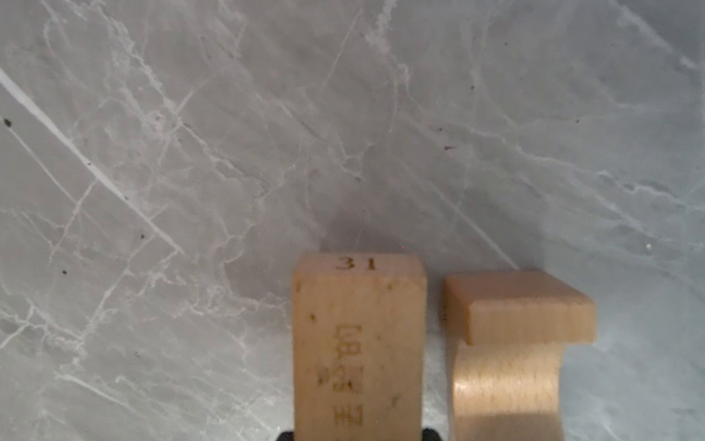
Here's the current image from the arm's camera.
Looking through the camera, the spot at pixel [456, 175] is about 0.125 meters away.
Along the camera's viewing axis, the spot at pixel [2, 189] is 0.132 meters out.
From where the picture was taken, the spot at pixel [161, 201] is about 0.130 meters away.
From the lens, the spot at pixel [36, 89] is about 0.129 meters away.
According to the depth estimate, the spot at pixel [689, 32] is 0.118 meters from the camera.
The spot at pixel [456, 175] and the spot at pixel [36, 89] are 0.128 meters apart.
